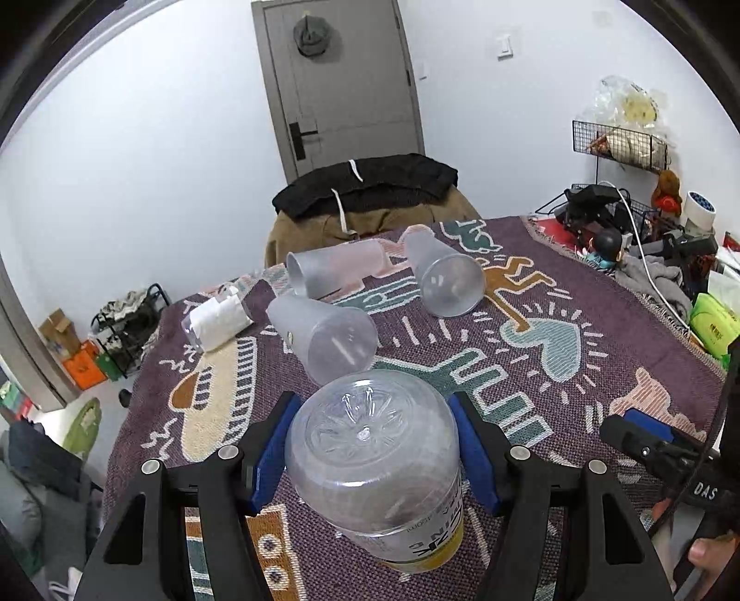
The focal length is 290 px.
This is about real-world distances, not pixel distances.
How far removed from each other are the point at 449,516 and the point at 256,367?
31.6cm

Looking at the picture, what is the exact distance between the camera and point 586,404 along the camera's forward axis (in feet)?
0.717

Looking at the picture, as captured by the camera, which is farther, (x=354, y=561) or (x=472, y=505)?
(x=472, y=505)

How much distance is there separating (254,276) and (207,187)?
4.325ft

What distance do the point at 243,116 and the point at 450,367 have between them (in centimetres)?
168.7

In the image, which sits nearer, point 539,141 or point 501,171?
point 539,141

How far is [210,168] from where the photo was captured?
1272mm

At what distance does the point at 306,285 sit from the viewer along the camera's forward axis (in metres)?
0.401

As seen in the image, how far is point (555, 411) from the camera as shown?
22.7cm

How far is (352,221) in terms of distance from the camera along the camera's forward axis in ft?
2.322

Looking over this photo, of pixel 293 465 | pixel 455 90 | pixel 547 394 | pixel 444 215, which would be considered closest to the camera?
pixel 293 465

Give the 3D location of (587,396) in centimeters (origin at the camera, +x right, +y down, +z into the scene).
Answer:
(22.2, 7.8, 22.5)

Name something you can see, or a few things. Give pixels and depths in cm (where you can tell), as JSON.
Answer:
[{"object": "black garment", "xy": [366, 185], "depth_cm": 68.7}, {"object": "white label", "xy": [215, 319], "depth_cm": 37.0}, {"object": "grey door", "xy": [338, 79], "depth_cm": 120.1}, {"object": "clear plastic bottle", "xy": [373, 456]}, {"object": "purple patterned blanket", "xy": [578, 370], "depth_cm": 25.5}]

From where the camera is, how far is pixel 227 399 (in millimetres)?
308

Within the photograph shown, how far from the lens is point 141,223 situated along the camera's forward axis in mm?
1252

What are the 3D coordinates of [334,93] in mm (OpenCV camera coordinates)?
(-222, -1319, 1249)

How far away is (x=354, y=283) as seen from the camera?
1.556 ft

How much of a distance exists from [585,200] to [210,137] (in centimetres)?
173.3
